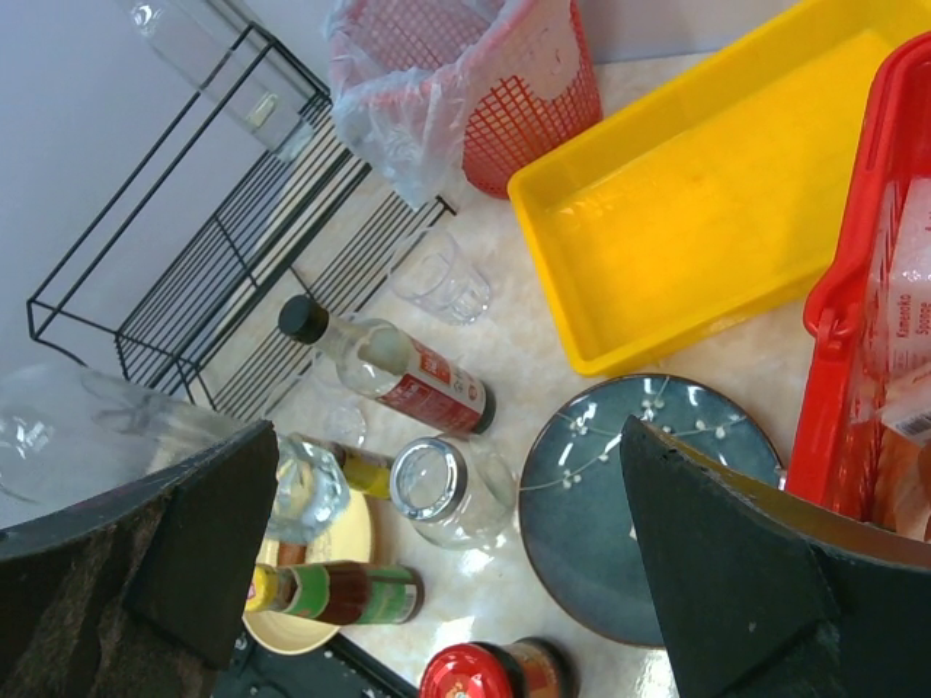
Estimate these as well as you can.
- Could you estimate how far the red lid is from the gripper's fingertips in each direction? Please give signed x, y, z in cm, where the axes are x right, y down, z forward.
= [0.2, 18.1, 21.1]
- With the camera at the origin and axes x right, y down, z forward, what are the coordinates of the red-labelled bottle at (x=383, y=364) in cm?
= [-6.5, 0.8, 45.1]
